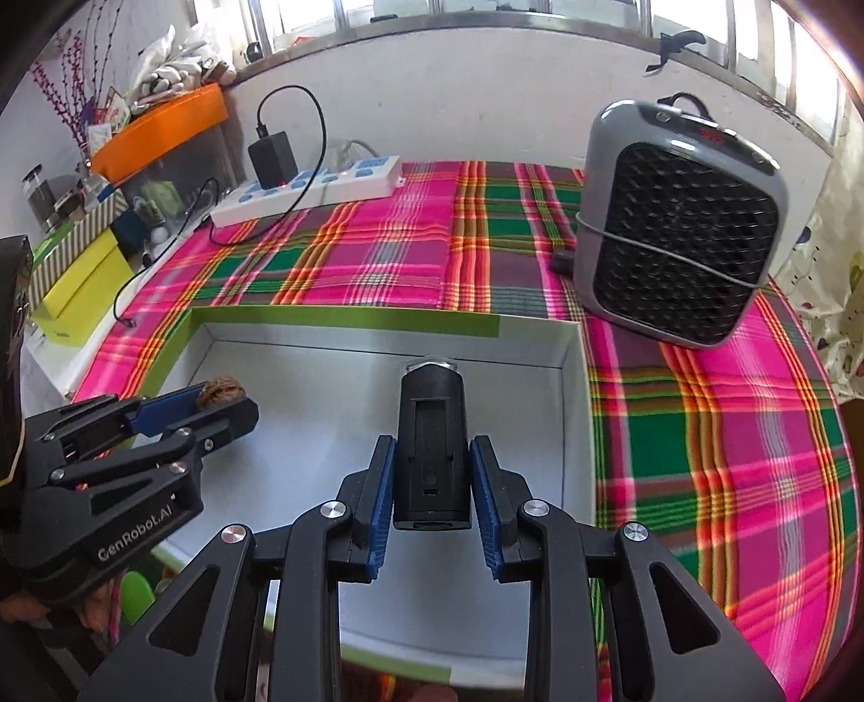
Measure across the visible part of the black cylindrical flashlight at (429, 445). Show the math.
Real span: about 2.4 cm
Edge pixels: (397, 445), (467, 445)
Span in pixels = 467 - 397 = 70 px
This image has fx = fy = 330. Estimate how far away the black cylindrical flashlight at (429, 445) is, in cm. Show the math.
Depth = focal length * real span / span in pixels = 330 * 2.4 / 70 = 11.3 cm
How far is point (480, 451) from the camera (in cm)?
10.5
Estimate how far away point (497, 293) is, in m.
0.21
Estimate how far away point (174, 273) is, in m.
0.30
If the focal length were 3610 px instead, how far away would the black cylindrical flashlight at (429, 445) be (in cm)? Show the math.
Depth = focal length * real span / span in pixels = 3610 * 2.4 / 70 = 123.8 cm
